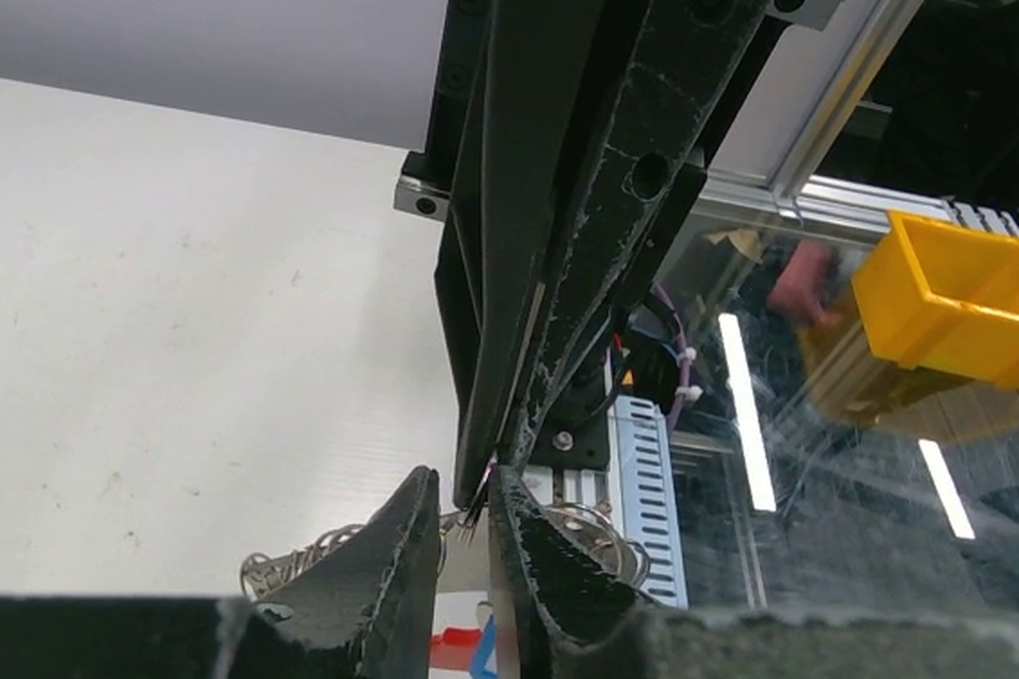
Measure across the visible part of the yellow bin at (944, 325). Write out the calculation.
Real span ≈ 12.8 cm
Edge pixels: (939, 369), (966, 231)
Apparent span = √((966 - 939)² + (369 - 231)²) = 141 px
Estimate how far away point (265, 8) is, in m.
0.649
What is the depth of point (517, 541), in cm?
10.0
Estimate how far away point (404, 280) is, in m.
0.577
